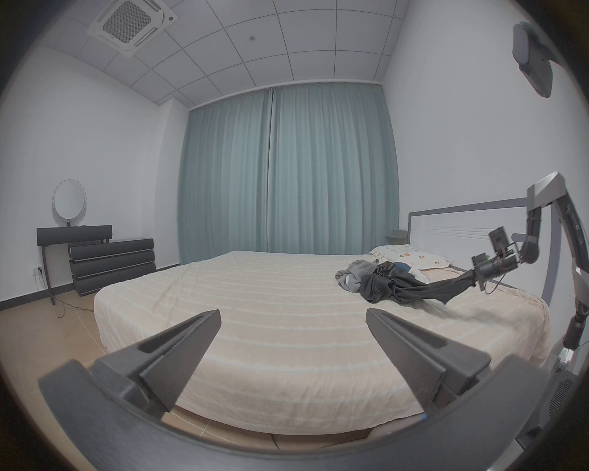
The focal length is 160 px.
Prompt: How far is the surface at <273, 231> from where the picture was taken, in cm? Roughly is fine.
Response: About 201 centimetres.

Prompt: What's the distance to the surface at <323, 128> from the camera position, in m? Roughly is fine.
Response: About 1.85 metres.

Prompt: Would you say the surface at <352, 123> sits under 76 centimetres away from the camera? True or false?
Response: False.

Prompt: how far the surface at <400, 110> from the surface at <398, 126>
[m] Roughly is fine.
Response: About 0.21 metres.

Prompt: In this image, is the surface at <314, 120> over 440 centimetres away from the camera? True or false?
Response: False.

